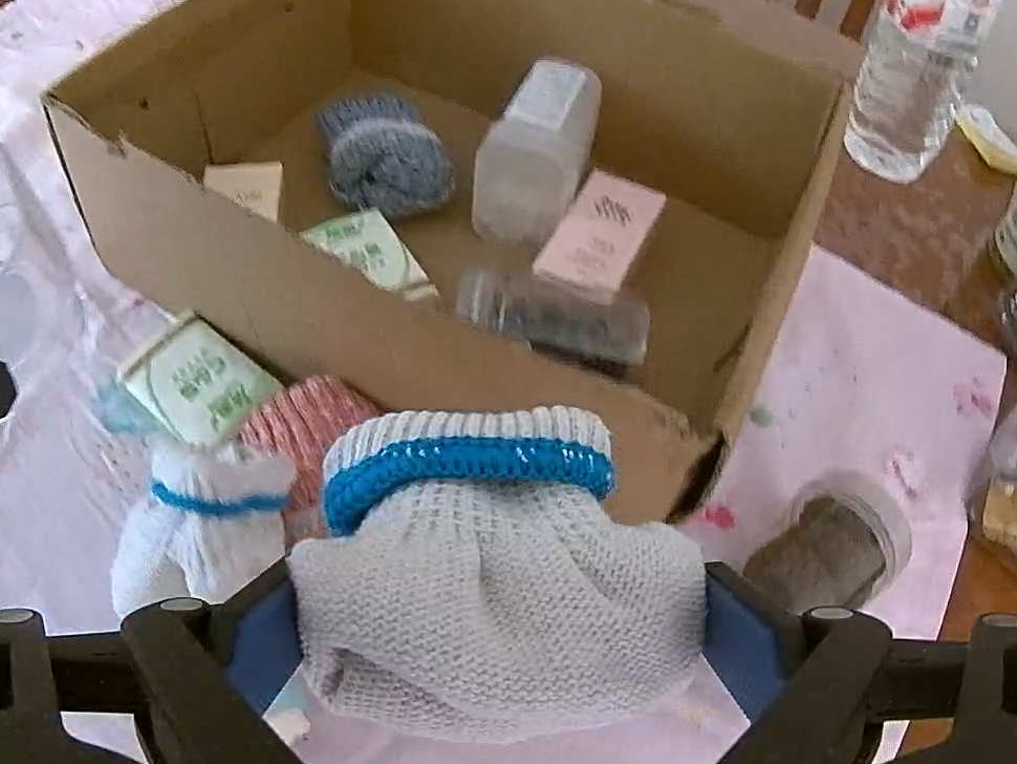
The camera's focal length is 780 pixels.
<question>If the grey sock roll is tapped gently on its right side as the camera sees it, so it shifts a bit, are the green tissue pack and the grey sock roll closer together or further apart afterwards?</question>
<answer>Closer together.</answer>
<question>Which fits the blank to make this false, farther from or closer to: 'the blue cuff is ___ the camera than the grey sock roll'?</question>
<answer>Farther from.</answer>
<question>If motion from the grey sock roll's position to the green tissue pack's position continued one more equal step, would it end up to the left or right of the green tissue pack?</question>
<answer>Left.</answer>
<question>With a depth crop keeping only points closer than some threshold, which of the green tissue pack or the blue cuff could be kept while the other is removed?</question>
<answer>The blue cuff.</answer>
